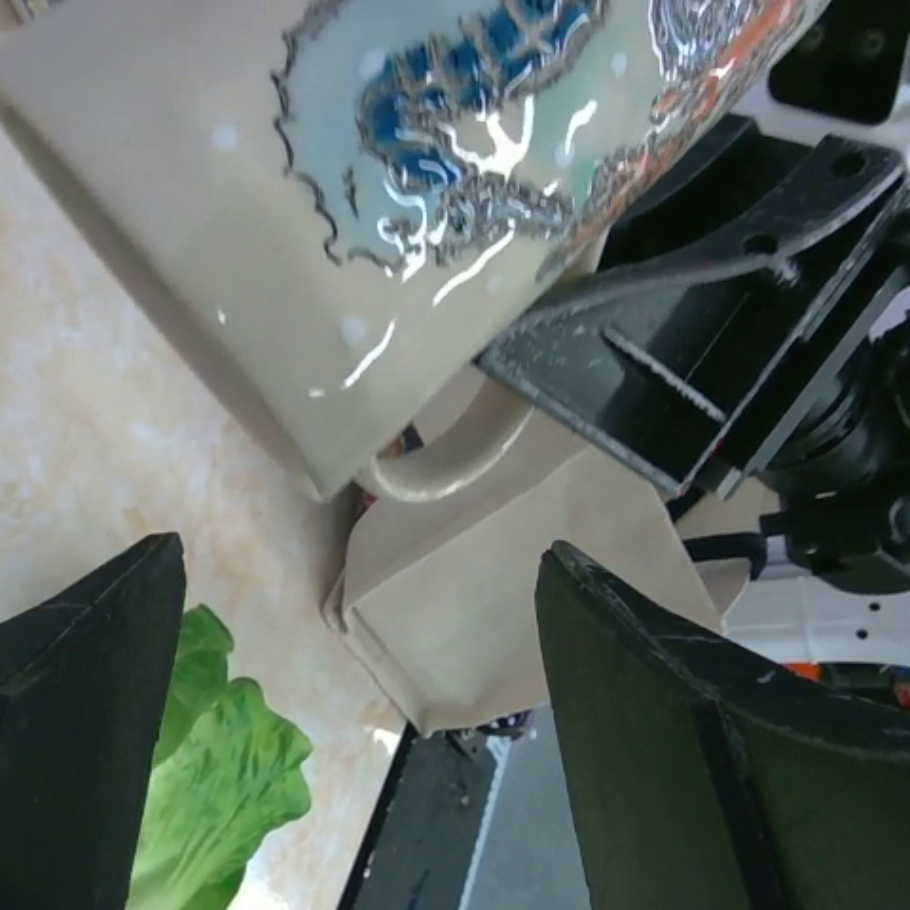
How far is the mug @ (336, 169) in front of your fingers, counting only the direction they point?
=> 2.4 centimetres
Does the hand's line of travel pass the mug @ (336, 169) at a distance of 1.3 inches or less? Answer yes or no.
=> No
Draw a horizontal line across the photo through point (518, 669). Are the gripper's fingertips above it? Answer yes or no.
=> Yes
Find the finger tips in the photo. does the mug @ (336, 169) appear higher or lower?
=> Higher
